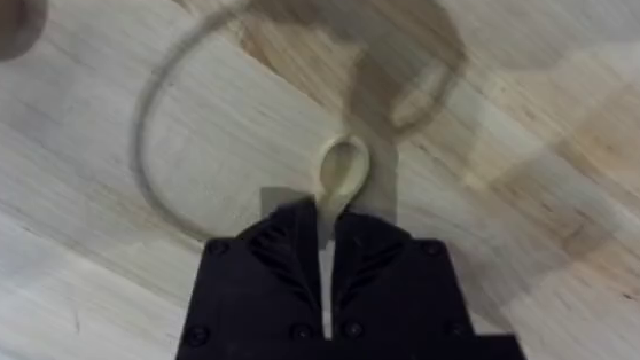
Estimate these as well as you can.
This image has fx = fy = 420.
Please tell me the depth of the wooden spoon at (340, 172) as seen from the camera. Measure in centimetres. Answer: about 20.0 cm
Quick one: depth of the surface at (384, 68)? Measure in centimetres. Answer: about 18.2 cm
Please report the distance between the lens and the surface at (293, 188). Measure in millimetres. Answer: about 204 mm
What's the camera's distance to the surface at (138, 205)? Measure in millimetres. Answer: about 208 mm
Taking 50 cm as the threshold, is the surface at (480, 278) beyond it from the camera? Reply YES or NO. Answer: NO
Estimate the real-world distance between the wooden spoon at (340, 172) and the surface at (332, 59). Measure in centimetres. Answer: about 5.2 cm
